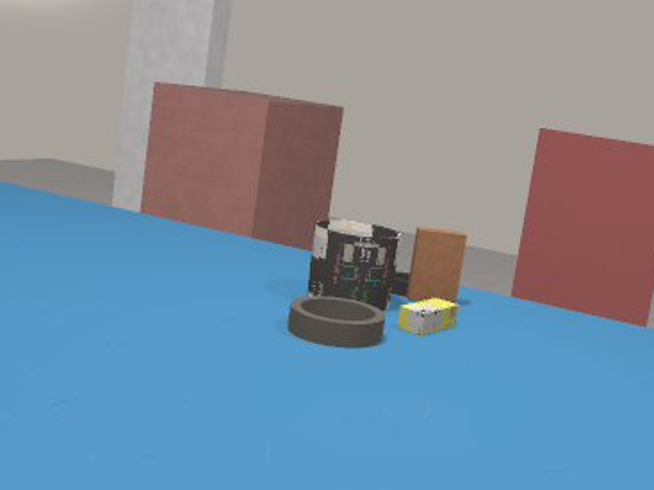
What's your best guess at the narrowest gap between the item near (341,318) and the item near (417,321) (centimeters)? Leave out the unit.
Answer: 3.2
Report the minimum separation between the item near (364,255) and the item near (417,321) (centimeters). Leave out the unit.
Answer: 4.7
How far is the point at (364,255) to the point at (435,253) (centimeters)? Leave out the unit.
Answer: 12.5
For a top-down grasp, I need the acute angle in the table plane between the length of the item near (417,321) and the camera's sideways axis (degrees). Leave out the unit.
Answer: 51
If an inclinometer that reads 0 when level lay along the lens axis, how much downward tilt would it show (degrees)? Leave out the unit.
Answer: 11
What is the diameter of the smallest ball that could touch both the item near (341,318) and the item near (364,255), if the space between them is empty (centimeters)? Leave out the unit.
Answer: 3.8
